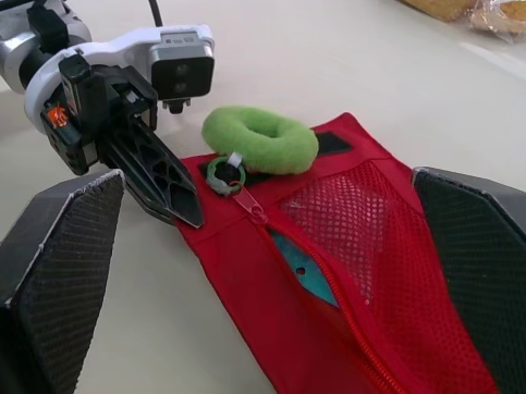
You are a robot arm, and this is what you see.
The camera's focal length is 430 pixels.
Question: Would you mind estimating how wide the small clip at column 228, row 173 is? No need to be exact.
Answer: Around 1 inch.

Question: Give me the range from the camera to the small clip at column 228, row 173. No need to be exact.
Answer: Around 10 inches.

